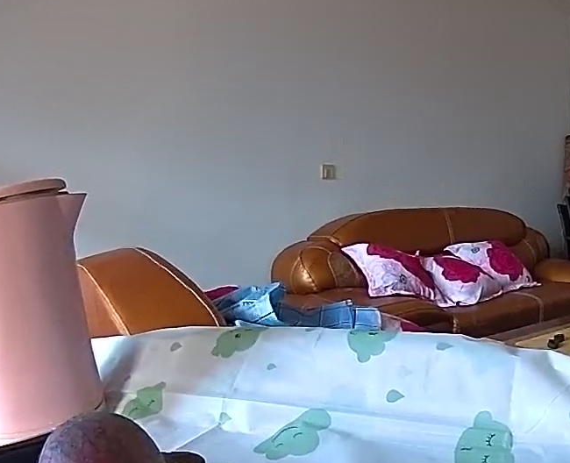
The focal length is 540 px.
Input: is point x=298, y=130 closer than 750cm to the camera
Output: yep
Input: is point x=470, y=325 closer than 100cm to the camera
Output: nope
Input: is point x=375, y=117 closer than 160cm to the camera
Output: nope
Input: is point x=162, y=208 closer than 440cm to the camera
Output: yep
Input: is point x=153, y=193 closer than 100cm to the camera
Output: nope
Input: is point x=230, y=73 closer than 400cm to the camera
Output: yep
